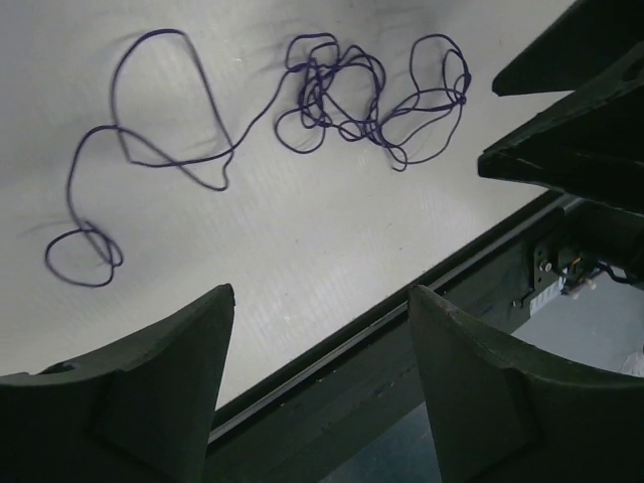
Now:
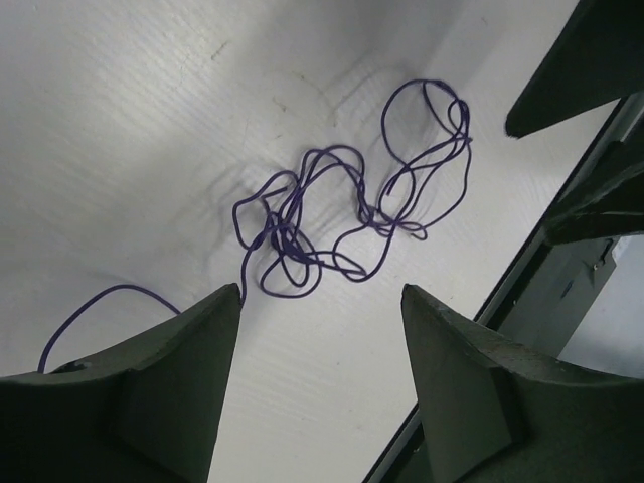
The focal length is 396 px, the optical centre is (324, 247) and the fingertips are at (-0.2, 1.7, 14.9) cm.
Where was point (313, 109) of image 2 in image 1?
[368, 20]
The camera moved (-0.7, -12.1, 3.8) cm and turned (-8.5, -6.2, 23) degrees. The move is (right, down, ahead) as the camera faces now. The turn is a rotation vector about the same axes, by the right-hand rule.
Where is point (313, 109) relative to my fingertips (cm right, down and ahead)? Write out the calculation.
Match in image 1: (368, 20)
Lens distortion: small
Corrected for the turn = (368, 20) rotated by (8.5, 6.2, -23) degrees = (302, -74)
Shift in y = -74 - 109 = -183 px
Pixels from centre = -74 - 247 = -321 px
Depth = (focal length × move down - pixels from centre × move ahead) / shift = (396 × (-12.1) - (-321) × 3.8) / (-183) = (-4791.6 - (-1219.8)) / (-183) = -3571.8 / (-183) = 19.5 cm
Right of the camera = (x - centre x) × depth / focal length = (313 - 324) × 19.5 / 396 = -0.5 cm
Down from the camera = (y - centre y) × depth / focal length = (109 - 247) × 19.5 / 396 = -6.8 cm
Offset = (right, down, depth) - fingertips = (-0.5, -6.8, 19.5) - (-0.2, 1.7, 14.9) = (-0.3, -8.5, 4.6) cm
Is that point where the fingertips would close? no
